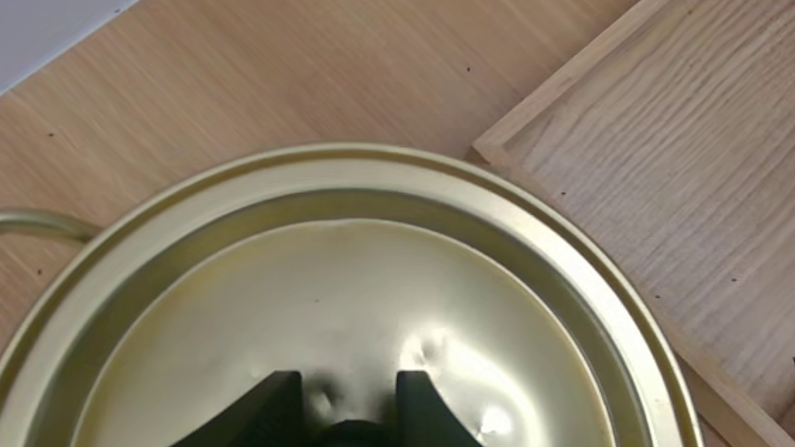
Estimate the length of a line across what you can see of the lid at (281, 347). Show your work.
Real size ≈ 16.2 cm
Opposite edges: (23, 323), (684, 385)
Apparent size = √((684 - 23)² + (385 - 323)²) = 664 px
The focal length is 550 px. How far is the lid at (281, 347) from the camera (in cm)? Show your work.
Distance = focal length · real size / apparent size = 550 · 16.2 / 664 = 13.4 cm
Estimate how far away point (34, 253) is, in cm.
20.5
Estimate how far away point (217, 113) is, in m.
0.223
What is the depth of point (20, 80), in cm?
21.9
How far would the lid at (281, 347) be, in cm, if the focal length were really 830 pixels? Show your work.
Distance = focal length · real size / apparent size = 830 · 16.2 / 664 = 20.2 cm
